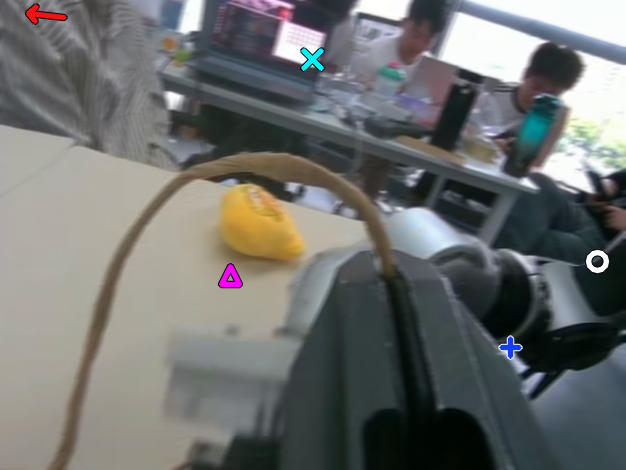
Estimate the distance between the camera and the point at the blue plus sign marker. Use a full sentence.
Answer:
The camera depth at the point at the blue plus sign marker is 307 millimeters.
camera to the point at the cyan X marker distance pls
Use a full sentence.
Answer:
In camera coordinates, the point at the cyan X marker has a depth of 1398 millimeters.
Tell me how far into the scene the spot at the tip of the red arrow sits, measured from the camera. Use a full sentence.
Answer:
The z-distance from the camera to the spot at the tip of the red arrow is 774 millimeters.
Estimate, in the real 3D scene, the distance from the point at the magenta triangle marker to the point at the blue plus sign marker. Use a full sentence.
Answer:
Between the point at the magenta triangle marker and the point at the blue plus sign marker, the distance is 287 millimeters.
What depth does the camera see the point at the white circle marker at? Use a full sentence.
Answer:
The range from the camera to the point at the white circle marker is 324 millimeters.
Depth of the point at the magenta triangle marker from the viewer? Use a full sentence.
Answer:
The camera depth at the point at the magenta triangle marker is 489 millimeters.
